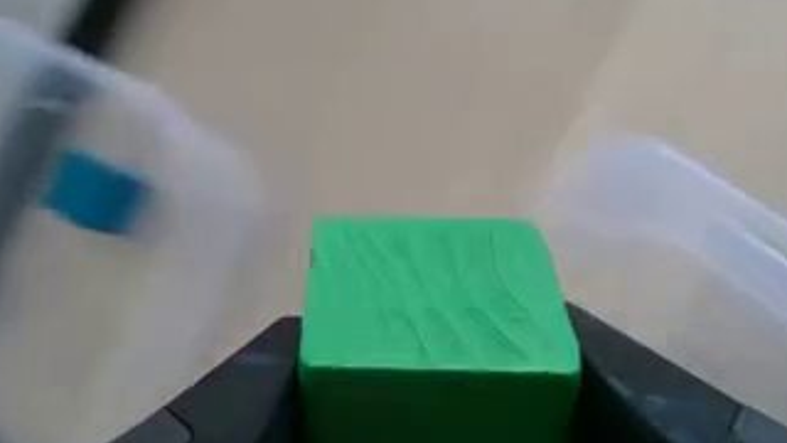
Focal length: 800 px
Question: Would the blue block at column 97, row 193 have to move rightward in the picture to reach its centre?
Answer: yes

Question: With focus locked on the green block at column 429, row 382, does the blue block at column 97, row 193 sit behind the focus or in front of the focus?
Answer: behind the focus

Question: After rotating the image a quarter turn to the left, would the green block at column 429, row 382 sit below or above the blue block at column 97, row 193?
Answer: above

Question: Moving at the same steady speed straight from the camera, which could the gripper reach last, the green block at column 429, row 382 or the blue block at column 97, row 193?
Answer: the blue block

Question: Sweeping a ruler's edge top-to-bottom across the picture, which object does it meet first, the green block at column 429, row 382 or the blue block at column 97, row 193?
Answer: the blue block

